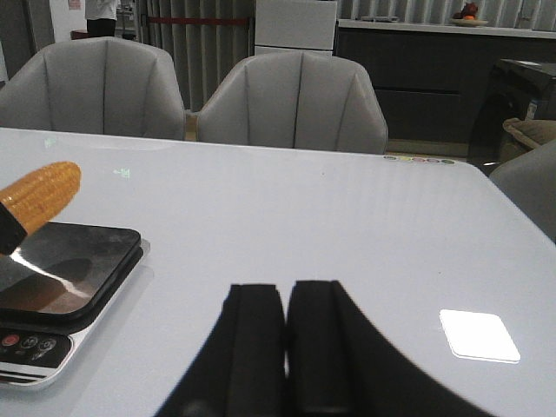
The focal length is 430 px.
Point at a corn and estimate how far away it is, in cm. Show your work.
Pixel: (37, 195)
Endpoints: (30, 173), (60, 210)
Apparent size = √((60 - 30)² + (210 - 173)²) = 48 px
Physical size ≈ 4.0 cm
Distance from the camera = focal length × physical size / apparent size = 430 × 4.0 / 48 = 35.8 cm
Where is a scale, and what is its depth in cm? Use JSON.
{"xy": [62, 278], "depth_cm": 37.5}
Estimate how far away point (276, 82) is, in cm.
113.8
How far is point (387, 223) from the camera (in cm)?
58.8
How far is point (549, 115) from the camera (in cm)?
155.0
